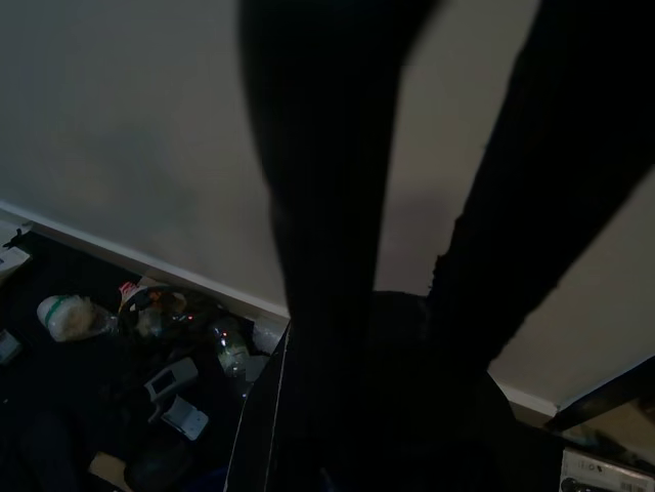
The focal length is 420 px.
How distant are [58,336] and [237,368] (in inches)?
14.39

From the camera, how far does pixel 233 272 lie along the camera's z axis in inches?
25.52

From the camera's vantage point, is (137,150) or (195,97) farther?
(137,150)

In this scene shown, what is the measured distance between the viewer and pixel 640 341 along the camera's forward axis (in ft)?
1.174

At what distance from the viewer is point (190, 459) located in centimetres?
65.7

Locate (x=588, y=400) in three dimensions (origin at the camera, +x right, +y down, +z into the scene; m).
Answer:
(0.312, 0.184, 0.480)

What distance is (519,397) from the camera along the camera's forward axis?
56.9 centimetres

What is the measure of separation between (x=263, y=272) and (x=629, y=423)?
0.593 m

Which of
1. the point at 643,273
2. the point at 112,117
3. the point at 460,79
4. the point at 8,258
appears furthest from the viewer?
the point at 8,258

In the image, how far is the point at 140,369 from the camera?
0.739 metres

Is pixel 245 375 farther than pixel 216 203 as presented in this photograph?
Yes

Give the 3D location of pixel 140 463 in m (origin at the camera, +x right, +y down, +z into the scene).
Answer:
(-0.298, 0.356, 0.664)

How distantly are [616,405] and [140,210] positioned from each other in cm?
65.3

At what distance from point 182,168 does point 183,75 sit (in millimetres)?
135

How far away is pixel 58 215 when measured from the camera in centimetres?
80.6

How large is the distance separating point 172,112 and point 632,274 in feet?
1.293

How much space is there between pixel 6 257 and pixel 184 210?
0.653 m

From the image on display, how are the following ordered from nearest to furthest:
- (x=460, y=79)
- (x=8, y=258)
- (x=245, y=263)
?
(x=460, y=79) → (x=245, y=263) → (x=8, y=258)

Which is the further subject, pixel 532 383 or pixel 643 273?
pixel 532 383

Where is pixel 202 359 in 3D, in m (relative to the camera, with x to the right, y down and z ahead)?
(-0.224, 0.210, 0.748)

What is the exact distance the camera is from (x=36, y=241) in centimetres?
95.9

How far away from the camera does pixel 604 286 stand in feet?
1.048

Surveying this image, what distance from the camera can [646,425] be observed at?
609mm
